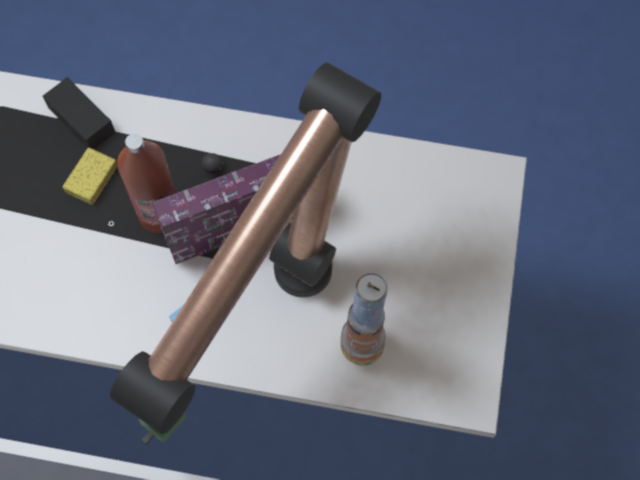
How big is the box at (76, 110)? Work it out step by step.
Actual size ~ 15.7 cm
Endpoints: (53, 87), (105, 139)
Size in pixels = sqrt((105 - 53)**2 + (139 - 87)**2) = 74 px
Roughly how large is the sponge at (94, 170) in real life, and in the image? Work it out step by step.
Actual size ~ 10.7 cm
Endpoints: (77, 198), (104, 155)
Size in pixels = sqrt((104 - 77)**2 + (198 - 155)**2) = 51 px
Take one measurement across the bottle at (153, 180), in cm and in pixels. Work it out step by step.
Actual size ~ 8.6 cm
Endpoints: (127, 191), (169, 174)
Size in pixels = sqrt((169 - 127)**2 + (191 - 174)**2) = 45 px
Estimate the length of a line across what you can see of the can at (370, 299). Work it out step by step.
Actual size ~ 5.1 cm
Endpoints: (354, 296), (384, 303)
Size in pixels = sqrt((384 - 354)**2 + (303 - 296)**2) = 31 px
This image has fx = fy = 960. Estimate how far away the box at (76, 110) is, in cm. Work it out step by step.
Depth = focal length * actual size / size in pixels = 960 * 15.7 / 74 = 203.7 cm
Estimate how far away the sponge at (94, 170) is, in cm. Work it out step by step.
Depth = focal length * actual size / size in pixels = 960 * 10.7 / 51 = 201.4 cm
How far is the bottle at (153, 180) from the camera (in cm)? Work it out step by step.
Depth = focal length * actual size / size in pixels = 960 * 8.6 / 45 = 183.5 cm
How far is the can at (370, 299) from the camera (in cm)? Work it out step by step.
Depth = focal length * actual size / size in pixels = 960 * 5.1 / 31 = 157.9 cm
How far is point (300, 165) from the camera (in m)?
1.456
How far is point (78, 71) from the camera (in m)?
3.113
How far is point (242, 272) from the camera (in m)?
1.455
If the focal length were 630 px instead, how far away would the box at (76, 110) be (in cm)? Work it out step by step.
Depth = focal length * actual size / size in pixels = 630 * 15.7 / 74 = 133.7 cm
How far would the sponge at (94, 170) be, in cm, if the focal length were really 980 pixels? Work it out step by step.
Depth = focal length * actual size / size in pixels = 980 * 10.7 / 51 = 205.6 cm
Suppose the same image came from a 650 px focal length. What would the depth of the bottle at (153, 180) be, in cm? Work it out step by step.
Depth = focal length * actual size / size in pixels = 650 * 8.6 / 45 = 124.2 cm
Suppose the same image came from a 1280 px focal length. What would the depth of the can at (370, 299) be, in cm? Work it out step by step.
Depth = focal length * actual size / size in pixels = 1280 * 5.1 / 31 = 210.6 cm
